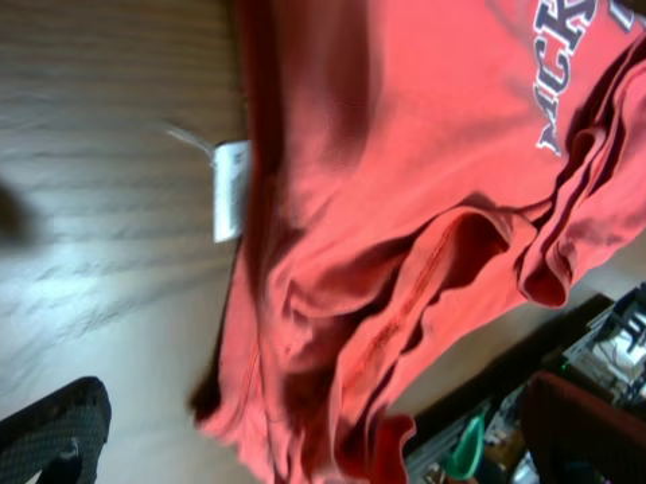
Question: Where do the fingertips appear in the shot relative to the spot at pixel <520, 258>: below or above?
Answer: below

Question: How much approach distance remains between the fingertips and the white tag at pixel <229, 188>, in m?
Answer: 0.054 m

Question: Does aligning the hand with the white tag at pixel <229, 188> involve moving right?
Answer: no

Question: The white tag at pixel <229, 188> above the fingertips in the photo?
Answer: yes

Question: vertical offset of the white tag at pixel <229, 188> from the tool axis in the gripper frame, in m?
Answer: up: 0.029 m

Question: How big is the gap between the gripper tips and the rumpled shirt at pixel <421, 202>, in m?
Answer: 0.094 m

